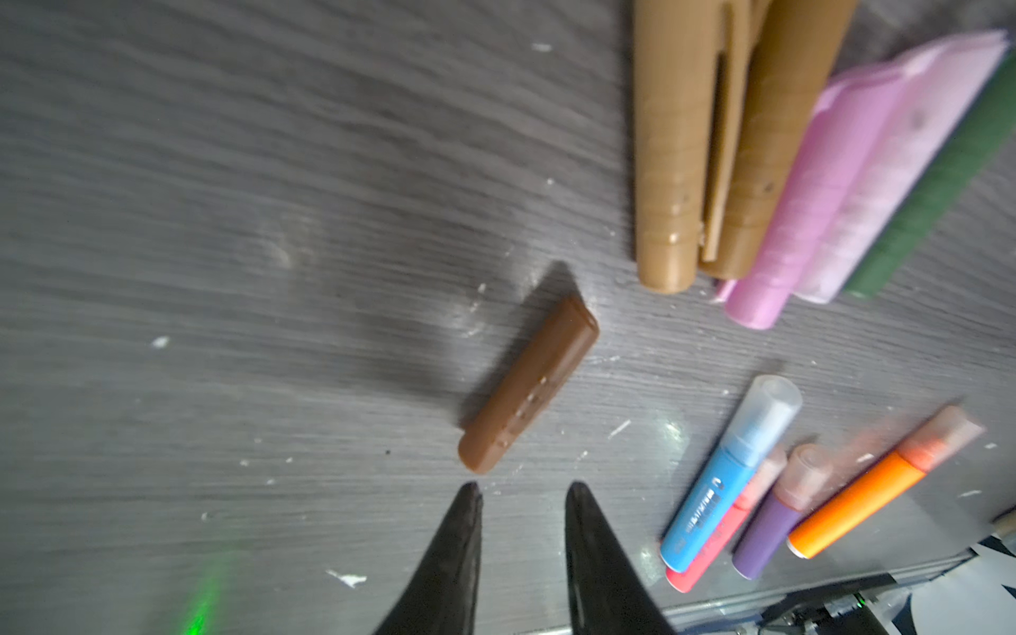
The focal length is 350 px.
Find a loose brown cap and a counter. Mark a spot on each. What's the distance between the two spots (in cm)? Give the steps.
Loose brown cap: pixel (527, 389), depth ≈ 9.3 cm
Counter: pixel (220, 275), depth ≈ 7.1 cm
Offset across the image ≈ 6.7 cm
Depth offset = 9.3 - 7.1 = 2.2 cm
Distance = sqrt(offset across the image^2 + depth offset^2) = sqrt(6.7^2 + 2.2^2) = 7.1 cm
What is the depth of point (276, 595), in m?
0.144
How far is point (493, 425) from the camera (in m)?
0.100
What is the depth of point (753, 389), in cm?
13.3
